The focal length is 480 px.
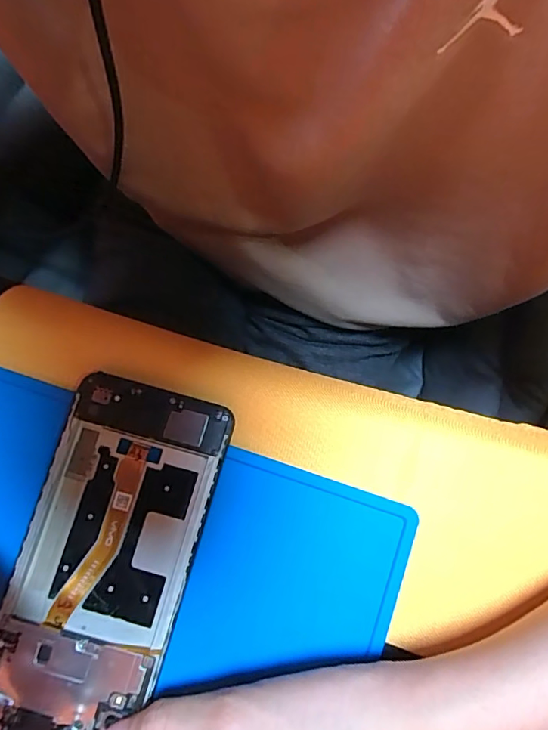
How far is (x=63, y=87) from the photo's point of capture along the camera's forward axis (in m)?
0.277

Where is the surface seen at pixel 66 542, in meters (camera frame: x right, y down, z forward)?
(-0.089, 0.077, 0.212)

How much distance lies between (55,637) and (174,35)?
28.0 cm

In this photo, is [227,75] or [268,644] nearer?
[268,644]

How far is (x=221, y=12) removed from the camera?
8.76 inches

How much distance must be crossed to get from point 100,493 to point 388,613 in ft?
0.445

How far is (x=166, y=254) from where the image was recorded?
1.649 feet

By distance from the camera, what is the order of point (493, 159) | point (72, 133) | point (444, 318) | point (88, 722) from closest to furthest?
point (88, 722) < point (493, 159) < point (72, 133) < point (444, 318)

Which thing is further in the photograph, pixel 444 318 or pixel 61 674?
pixel 444 318

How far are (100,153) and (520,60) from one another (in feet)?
0.831

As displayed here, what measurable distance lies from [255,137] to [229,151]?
0.092 feet

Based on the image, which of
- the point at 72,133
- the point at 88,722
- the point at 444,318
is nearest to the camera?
the point at 88,722

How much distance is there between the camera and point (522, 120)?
21.1 centimetres

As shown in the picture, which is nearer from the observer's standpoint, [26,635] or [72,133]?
[26,635]

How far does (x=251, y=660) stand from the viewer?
0.204 m

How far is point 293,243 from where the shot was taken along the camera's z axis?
391 millimetres

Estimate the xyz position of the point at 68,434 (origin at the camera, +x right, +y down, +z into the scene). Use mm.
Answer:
(-90, 31, 219)

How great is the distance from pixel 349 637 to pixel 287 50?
0.269 m

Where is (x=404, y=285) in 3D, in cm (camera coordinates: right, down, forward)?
(11.0, -6.6, 39.1)

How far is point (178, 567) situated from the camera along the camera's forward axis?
0.670ft

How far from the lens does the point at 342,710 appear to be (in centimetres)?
15.9

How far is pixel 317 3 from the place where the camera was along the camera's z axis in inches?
8.10

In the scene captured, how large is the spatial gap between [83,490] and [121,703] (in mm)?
87
